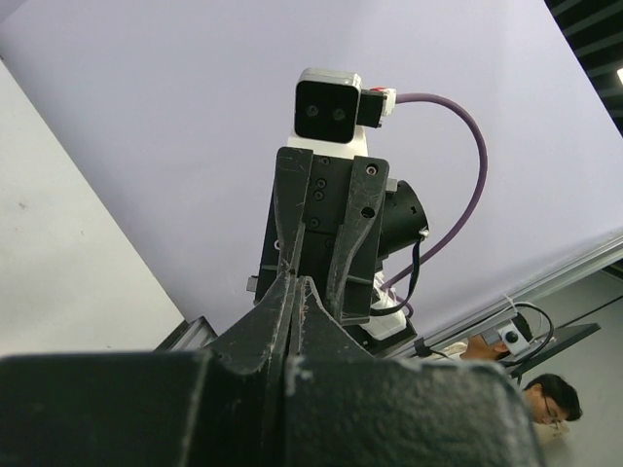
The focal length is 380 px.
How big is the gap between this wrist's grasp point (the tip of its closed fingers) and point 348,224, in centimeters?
7.7

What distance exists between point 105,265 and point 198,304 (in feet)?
0.762

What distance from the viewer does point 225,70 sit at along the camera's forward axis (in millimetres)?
756

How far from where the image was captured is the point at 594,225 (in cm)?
72.1

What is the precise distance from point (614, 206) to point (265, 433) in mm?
874

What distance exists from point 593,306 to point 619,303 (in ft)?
0.749

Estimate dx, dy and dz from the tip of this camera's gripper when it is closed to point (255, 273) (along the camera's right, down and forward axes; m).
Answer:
(-0.113, 0.061, 0.691)

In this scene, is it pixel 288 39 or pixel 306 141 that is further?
pixel 288 39

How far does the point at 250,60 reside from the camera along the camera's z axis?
29.35 inches

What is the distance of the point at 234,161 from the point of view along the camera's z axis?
79.3 cm

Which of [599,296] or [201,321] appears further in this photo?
[599,296]

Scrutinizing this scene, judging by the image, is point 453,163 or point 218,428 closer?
point 218,428

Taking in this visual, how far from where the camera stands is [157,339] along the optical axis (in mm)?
716

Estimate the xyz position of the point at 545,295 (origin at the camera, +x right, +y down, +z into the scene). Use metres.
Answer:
(0.457, 0.111, 0.735)

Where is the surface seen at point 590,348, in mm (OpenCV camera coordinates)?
(2485, 981, 3346)

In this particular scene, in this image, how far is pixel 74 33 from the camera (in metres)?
0.769

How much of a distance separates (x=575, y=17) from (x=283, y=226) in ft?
9.969

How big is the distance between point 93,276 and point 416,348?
628 mm

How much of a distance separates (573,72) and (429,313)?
1.694 feet

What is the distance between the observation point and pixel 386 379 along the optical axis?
0.032 metres

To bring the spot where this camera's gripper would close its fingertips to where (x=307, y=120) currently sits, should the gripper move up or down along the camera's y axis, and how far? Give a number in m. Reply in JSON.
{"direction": "up", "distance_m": 0.097}

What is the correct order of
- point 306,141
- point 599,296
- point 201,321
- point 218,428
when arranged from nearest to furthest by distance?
point 218,428 < point 306,141 < point 201,321 < point 599,296

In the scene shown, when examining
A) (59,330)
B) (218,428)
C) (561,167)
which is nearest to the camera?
(218,428)

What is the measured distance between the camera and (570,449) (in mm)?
2699

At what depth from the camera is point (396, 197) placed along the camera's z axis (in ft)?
1.048

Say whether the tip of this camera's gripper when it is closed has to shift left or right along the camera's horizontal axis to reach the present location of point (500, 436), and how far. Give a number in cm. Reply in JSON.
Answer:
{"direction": "right", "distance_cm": 2.0}

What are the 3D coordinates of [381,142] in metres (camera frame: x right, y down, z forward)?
(0.137, -0.183, 0.734)
